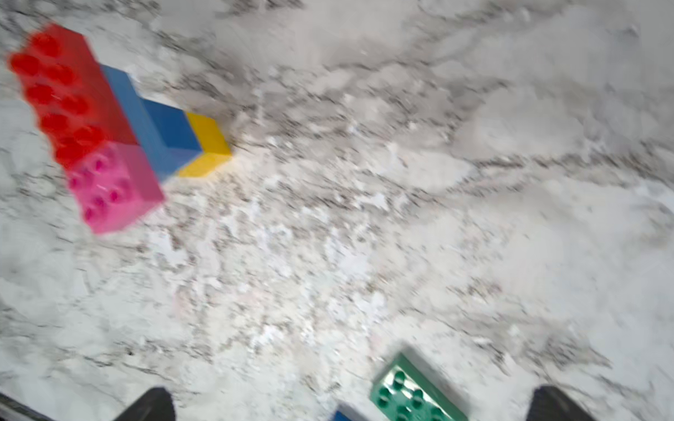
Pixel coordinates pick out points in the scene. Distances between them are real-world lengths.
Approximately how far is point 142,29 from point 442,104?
0.805 ft

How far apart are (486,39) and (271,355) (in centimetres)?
26.3

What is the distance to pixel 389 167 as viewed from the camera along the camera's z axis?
262mm

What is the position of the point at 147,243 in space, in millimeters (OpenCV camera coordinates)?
(-157, 25, 312)

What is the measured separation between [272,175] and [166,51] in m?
0.130

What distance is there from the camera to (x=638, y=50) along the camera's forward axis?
223mm

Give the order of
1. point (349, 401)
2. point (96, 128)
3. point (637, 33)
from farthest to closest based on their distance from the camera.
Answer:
point (349, 401) > point (637, 33) > point (96, 128)

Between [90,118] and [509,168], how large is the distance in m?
0.240

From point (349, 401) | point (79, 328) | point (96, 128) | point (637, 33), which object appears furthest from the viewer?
point (79, 328)

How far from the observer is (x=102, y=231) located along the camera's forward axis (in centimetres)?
18.5

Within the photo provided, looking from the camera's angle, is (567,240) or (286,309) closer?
(567,240)

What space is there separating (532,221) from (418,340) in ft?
0.354

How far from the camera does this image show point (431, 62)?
251 mm

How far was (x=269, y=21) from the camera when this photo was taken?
0.905 feet

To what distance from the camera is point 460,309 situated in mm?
257

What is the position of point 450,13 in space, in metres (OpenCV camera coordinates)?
(0.076, -0.124, 0.246)

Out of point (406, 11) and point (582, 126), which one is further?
point (406, 11)

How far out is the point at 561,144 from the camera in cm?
23.6

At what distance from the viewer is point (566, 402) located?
8.8cm

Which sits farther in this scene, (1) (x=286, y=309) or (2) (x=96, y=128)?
(1) (x=286, y=309)

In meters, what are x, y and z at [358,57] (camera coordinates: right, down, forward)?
(0.016, -0.101, 0.262)

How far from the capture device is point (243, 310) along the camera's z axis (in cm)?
29.5

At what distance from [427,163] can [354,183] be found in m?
0.052
